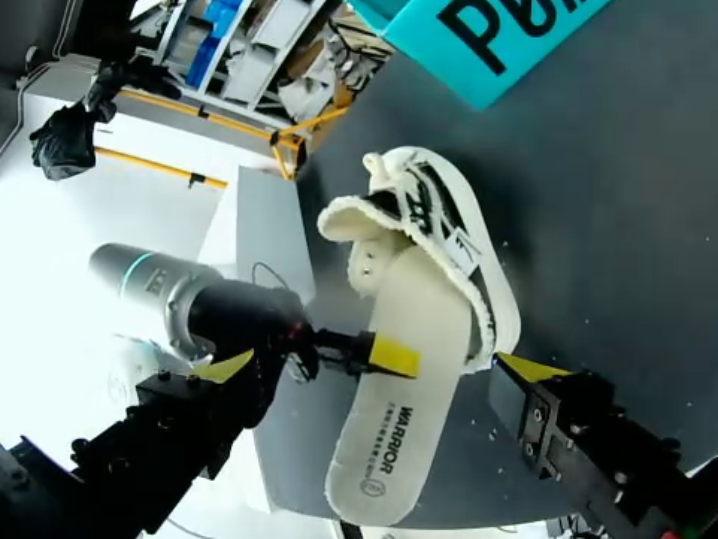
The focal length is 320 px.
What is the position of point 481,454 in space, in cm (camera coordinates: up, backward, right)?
(-17.9, -24.7, 11.3)

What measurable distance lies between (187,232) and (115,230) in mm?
477

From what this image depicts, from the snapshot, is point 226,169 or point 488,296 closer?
point 488,296

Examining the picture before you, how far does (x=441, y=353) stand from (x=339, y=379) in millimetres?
250

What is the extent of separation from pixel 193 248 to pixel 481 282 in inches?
73.00

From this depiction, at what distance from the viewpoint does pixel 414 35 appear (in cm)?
21.6

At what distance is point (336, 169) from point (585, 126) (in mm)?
417

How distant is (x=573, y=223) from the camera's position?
0.217 metres

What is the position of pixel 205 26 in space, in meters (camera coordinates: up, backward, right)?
(2.290, -2.089, -1.543)

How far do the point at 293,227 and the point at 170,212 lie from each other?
1.562 m

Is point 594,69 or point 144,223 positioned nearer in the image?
point 594,69

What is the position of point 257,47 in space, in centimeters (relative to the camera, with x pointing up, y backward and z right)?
(151.5, -170.4, -73.4)

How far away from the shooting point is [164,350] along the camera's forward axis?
0.829ft

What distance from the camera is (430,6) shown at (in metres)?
0.191

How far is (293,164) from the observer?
89.86 inches

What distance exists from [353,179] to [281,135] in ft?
5.876

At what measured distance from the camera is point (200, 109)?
168.7cm

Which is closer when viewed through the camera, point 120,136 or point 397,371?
point 397,371

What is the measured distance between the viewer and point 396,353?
223 mm

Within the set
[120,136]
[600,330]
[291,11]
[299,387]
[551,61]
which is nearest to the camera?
[600,330]

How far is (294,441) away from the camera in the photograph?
52.2cm

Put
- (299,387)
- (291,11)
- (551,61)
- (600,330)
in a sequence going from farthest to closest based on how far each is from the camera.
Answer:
(291,11) > (299,387) > (551,61) > (600,330)

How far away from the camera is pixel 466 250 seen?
249mm
